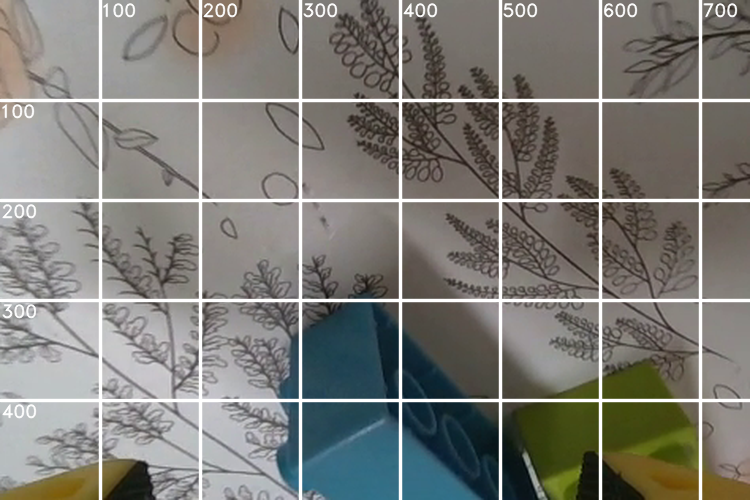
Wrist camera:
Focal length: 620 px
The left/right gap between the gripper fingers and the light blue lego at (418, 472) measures 0.8 centimeters to the right.
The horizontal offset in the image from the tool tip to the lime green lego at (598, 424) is 4.9 centimeters to the right.
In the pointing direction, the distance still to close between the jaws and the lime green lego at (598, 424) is 3.1 centimeters.
